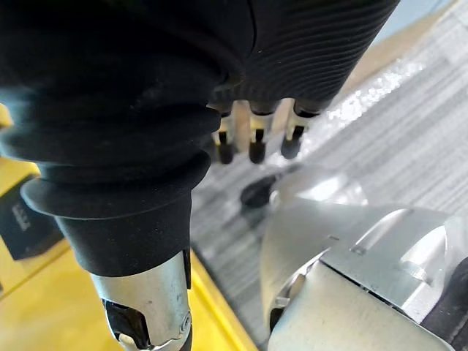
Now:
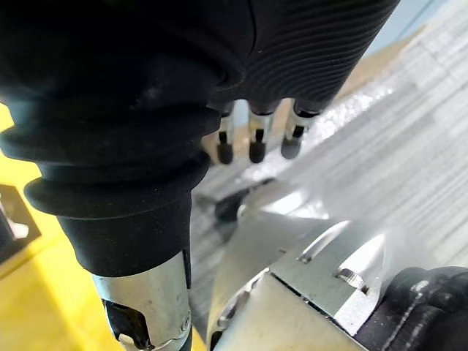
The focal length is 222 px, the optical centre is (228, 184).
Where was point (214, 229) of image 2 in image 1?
[241, 215]
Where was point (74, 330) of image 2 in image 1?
hidden
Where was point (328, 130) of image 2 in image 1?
[355, 111]
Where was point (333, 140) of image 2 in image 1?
[360, 121]
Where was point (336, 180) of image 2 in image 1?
[364, 163]
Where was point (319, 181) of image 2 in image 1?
[346, 165]
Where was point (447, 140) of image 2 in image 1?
out of view
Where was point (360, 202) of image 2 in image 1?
[389, 186]
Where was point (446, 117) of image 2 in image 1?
out of view
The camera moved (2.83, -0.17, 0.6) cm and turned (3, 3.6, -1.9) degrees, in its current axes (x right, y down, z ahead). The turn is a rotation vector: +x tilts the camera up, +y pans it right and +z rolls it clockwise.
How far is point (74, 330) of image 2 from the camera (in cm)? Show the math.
Same point in image 1: hidden, so can't triangulate
Depth by eye ≈ 37.4 cm
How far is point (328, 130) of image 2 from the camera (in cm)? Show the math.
Same point in image 1: (355, 111)
Lens distortion: small
Corrected for the turn = (355, 111) rotated by (-3, -3.6, 1.9) degrees = (337, 130)
Disparity in x = 337 - 328 = 9 px, too small to triangulate
Depth by eye ≈ 59.5 cm
